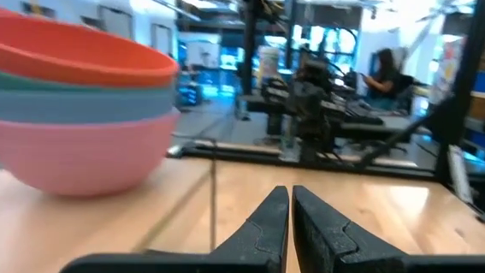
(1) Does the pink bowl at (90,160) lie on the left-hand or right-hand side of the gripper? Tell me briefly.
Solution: Left, that's it.
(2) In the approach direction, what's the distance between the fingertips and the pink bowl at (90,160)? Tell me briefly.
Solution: Roughly 8.4 cm ahead of the tips.
